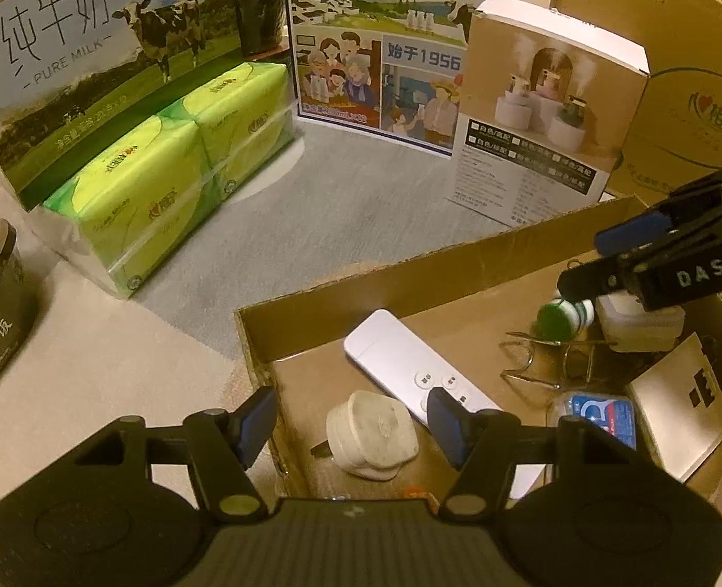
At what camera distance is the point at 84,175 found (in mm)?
236

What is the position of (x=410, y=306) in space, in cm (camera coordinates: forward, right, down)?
(25.9, 3.4, 0.9)

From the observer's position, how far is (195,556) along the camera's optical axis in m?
0.04

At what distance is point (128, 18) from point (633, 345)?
0.45 meters

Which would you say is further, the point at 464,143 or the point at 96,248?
the point at 464,143

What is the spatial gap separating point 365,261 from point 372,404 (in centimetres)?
13.6

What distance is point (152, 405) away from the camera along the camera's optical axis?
8.93 inches

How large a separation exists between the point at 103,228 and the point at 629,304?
372 millimetres

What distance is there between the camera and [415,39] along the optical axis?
308mm

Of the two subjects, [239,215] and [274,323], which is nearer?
[274,323]

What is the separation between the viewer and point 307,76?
0.40m

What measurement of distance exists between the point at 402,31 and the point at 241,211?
0.23 metres

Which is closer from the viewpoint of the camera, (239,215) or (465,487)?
(465,487)

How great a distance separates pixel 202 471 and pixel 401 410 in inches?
5.95

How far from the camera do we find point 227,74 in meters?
0.33

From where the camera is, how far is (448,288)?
0.26m

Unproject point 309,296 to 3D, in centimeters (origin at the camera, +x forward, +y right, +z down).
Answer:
(21.1, -2.8, 0.2)

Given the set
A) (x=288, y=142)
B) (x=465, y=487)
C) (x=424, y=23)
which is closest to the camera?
(x=465, y=487)

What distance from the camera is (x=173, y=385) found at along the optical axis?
0.24 meters

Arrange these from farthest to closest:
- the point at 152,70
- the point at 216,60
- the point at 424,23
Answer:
the point at 216,60
the point at 424,23
the point at 152,70

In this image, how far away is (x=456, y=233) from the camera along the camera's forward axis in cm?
32.3

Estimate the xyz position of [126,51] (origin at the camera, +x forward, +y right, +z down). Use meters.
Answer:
(0.225, -0.190, -0.200)

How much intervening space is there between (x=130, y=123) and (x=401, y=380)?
0.30 meters
